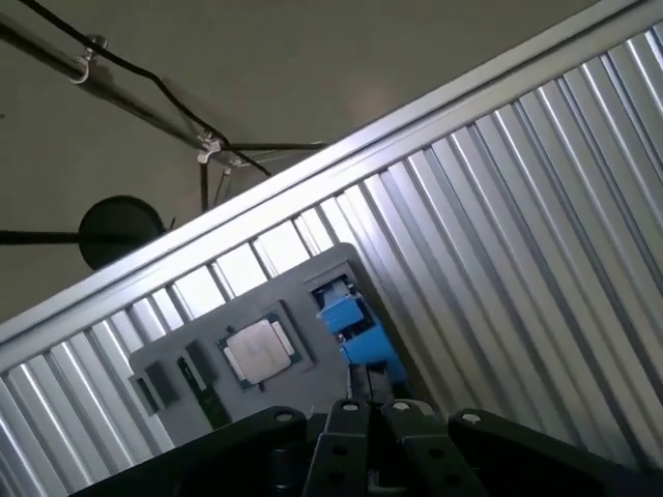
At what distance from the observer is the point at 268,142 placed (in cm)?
114.6

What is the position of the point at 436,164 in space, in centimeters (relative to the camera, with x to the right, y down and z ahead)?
(8.6, -7.3, 33.3)

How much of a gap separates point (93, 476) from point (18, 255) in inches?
43.09

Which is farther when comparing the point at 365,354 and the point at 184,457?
the point at 365,354

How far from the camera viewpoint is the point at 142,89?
1175 millimetres

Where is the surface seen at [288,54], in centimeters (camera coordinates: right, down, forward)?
(-12.0, -56.7, 115.6)

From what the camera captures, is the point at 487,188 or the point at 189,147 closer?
the point at 487,188

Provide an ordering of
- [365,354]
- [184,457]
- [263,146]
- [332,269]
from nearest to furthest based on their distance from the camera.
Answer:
1. [184,457]
2. [365,354]
3. [332,269]
4. [263,146]

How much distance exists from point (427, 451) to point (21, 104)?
1490mm

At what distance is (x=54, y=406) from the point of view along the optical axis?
33.1 cm

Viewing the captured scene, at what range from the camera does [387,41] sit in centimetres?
115.0

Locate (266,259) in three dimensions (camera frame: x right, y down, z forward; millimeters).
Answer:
(-52, 4, 333)

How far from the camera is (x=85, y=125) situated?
1157mm

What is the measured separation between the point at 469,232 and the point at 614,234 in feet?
0.40

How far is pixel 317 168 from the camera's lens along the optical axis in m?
0.33

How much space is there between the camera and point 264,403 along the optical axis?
32.1cm

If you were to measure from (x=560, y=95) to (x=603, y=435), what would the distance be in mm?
283

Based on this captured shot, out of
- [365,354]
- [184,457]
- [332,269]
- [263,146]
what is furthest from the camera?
[263,146]

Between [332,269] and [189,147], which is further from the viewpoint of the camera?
[189,147]

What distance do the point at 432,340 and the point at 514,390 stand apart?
0.267ft

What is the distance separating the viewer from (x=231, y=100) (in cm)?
115.3

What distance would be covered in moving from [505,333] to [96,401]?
0.34 meters

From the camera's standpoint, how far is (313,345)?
32.0 centimetres
